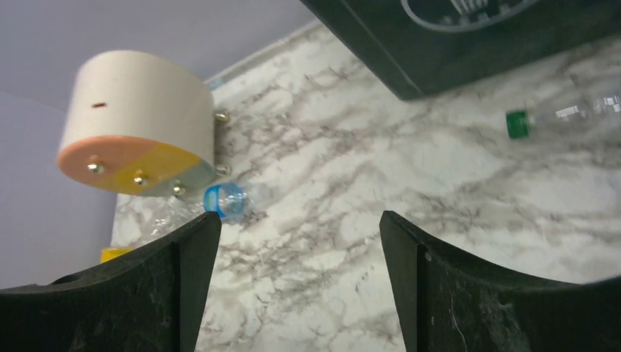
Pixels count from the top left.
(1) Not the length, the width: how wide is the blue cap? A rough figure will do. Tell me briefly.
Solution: The blue cap: about 0.08m.
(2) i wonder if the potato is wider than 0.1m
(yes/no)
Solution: The camera can't see the potato from here.
